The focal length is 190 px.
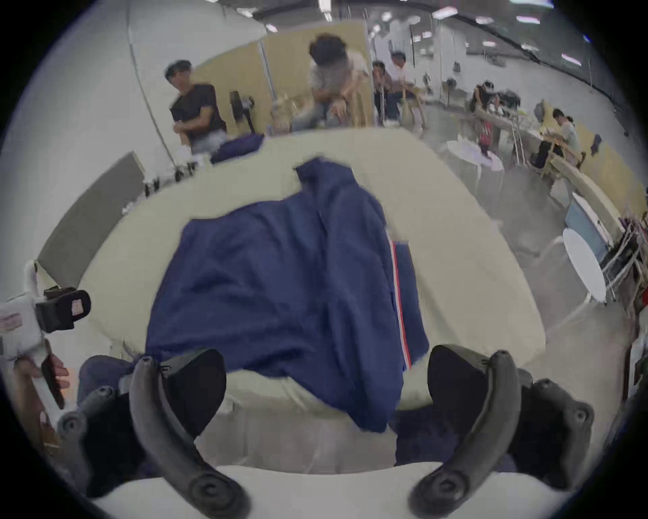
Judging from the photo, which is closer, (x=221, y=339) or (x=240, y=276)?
(x=221, y=339)

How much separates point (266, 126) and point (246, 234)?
189.0 centimetres

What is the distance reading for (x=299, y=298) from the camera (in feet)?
0.953

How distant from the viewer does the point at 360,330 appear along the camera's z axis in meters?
0.220

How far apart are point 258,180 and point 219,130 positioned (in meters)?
1.081

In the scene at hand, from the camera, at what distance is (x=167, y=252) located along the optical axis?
1.453ft

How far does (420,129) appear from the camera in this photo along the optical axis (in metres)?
2.368

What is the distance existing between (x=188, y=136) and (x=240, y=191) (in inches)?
46.52

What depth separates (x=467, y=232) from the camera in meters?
0.341

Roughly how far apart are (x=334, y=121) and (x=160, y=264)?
114.9cm

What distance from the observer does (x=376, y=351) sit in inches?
8.06

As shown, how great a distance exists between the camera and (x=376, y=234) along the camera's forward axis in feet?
1.034

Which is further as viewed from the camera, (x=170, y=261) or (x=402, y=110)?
(x=402, y=110)

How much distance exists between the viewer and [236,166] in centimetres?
75.5

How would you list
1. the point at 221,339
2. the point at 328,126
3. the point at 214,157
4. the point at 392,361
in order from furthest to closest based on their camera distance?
the point at 328,126 > the point at 214,157 > the point at 221,339 > the point at 392,361

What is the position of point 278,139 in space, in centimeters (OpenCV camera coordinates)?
(-25.8, -67.8, 93.2)

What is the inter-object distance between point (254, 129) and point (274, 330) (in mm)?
2138

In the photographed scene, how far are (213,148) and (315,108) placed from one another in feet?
2.652

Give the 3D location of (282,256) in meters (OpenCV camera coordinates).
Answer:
(-0.075, -0.006, 0.345)

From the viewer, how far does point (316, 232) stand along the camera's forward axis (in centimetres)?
36.7

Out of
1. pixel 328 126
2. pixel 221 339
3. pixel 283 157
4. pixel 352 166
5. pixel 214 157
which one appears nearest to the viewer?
pixel 221 339

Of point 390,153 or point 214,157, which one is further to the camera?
point 214,157

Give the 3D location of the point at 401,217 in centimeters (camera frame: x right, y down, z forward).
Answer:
(16.9, -9.2, 38.9)
